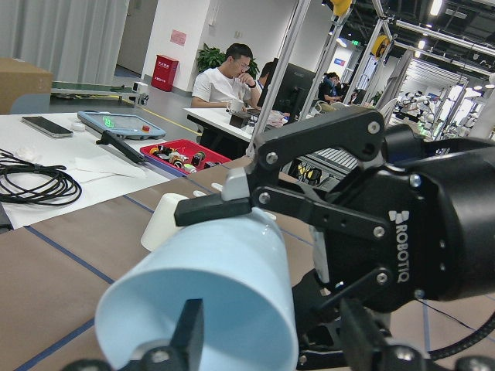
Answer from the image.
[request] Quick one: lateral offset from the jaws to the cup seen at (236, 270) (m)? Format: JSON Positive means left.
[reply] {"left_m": 0.017}
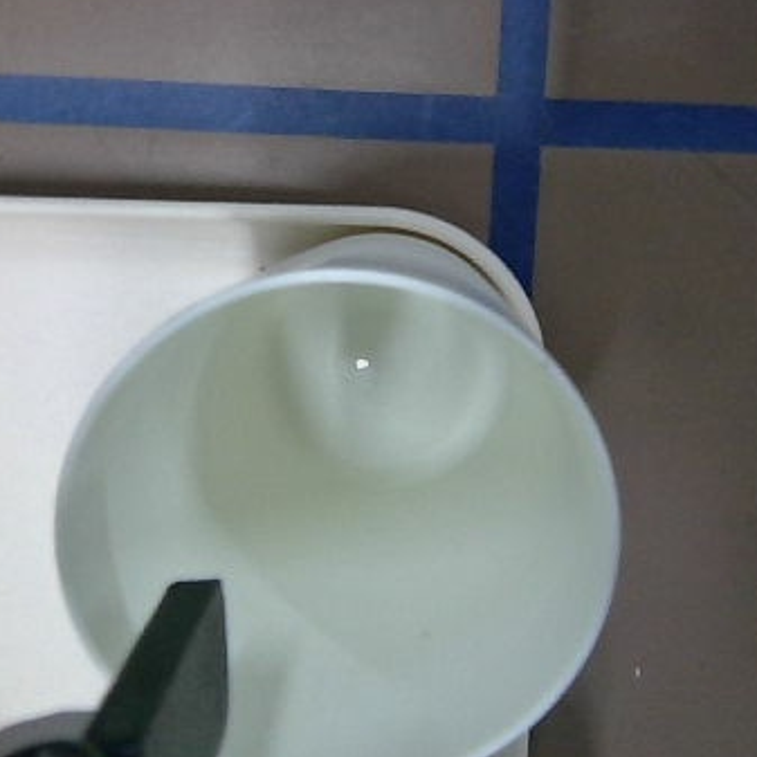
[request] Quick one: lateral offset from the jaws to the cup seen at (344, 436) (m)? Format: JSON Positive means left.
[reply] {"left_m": 0.041}
